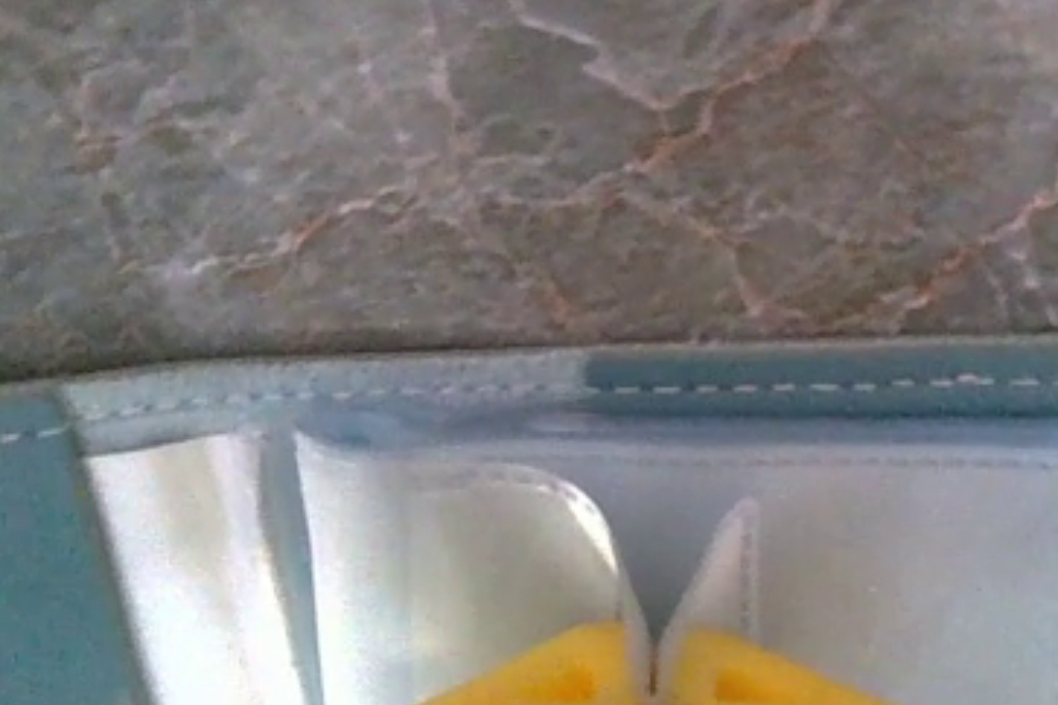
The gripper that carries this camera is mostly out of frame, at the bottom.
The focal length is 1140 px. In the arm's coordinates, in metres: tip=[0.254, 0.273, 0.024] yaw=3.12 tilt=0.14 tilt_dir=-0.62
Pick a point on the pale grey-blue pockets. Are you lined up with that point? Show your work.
Pale grey-blue pockets: at (939, 557)
Spot straight below the gripper: (670, 639)
Gap right in the picture ≈ 0.023 m
Gap up in the picture ≈ 0.009 m
Picture right, in the arm's axes = (cos(yaw), sin(yaw)) = (cos(3.12), sin(3.12)) = (-1.000, 0.022)
Picture up, in the arm's axes = (-sin(yaw), cos(yaw)) = (-0.022, -1.000)
Move = gap right * picture right + gap up * picture up = 0.023 * (-1.000, 0.022) + 0.009 * (-0.022, -1.000) = (-0.023, -0.008) m
Target = tip + move = (0.254, 0.273) + (-0.023, -0.008) = (0.231, 0.265) m
Length of the move = sqrt((-0.023)^2 + (-0.008)^2) = 0.024 m
Lined up (within 0.02 m)? 0.024 >= 0.02, so no
